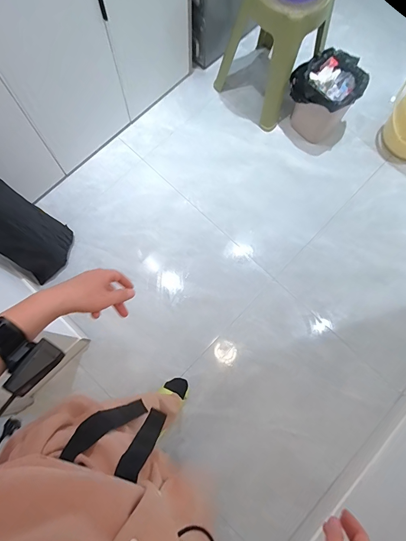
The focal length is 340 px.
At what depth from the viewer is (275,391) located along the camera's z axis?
139.5 centimetres

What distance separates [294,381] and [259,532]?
22.57 inches

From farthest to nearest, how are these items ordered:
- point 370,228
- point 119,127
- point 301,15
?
point 119,127 → point 370,228 → point 301,15

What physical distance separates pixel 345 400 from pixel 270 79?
4.604 feet

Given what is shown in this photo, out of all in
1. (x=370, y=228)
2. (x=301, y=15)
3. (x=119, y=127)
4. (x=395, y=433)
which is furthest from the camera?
(x=119, y=127)

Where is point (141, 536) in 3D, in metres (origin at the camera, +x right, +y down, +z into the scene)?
(-0.048, 0.210, 0.255)

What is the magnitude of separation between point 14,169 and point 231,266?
1081mm

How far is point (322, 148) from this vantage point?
1.698 metres

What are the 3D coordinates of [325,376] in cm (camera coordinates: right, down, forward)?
(50.9, 44.4, 138.5)

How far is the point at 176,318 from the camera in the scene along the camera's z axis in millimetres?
1439

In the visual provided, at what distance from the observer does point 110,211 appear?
154.3 cm

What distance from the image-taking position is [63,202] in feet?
4.869

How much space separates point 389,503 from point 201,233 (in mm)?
1201

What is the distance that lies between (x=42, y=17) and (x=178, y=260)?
0.959 m

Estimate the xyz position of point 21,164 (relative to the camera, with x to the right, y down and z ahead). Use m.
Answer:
(-0.829, -0.479, 1.559)

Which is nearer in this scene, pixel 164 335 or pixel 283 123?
pixel 164 335

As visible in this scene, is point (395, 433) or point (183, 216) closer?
point (395, 433)

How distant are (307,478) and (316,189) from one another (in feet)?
4.107

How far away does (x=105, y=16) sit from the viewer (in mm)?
1251

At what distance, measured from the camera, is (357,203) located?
1.582m

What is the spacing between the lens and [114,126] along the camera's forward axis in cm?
168.0

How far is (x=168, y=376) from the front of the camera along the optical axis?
4.468 ft

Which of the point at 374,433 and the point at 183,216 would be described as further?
the point at 183,216
